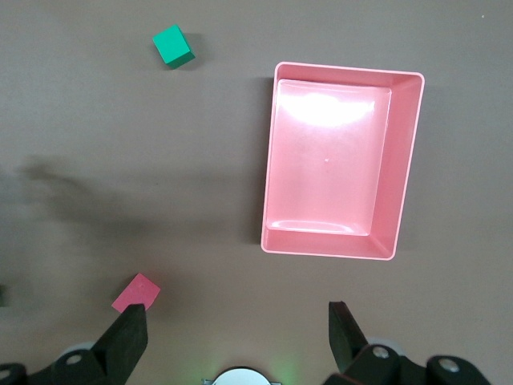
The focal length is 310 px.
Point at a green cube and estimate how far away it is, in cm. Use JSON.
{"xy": [171, 44], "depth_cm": 53.0}
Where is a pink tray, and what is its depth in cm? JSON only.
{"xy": [345, 122], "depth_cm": 60.5}
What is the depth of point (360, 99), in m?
0.596
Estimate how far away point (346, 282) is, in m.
0.677
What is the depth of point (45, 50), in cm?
58.2
